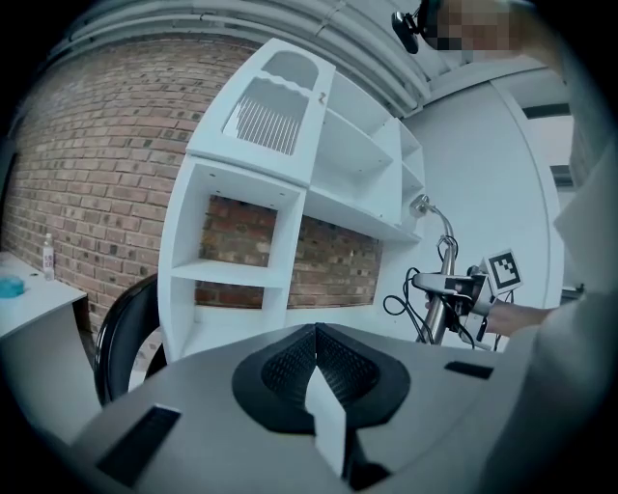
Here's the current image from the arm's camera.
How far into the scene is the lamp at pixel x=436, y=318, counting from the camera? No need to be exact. 0.18 meters.
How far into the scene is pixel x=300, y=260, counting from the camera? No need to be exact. 0.68 meters.
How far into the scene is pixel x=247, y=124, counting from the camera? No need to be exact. 0.26 meters.
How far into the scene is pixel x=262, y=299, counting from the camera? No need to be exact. 0.59 meters.
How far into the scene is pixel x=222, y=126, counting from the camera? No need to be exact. 0.23 meters.
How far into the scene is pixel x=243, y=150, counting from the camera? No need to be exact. 0.26 meters.
